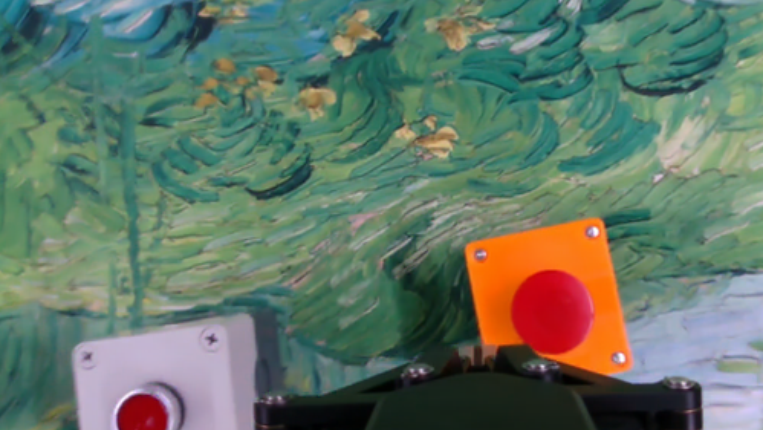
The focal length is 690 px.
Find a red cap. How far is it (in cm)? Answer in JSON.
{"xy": [554, 314], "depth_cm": 32.7}
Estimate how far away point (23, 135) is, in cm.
42.3
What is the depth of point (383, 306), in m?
0.413
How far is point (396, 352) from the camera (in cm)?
41.1
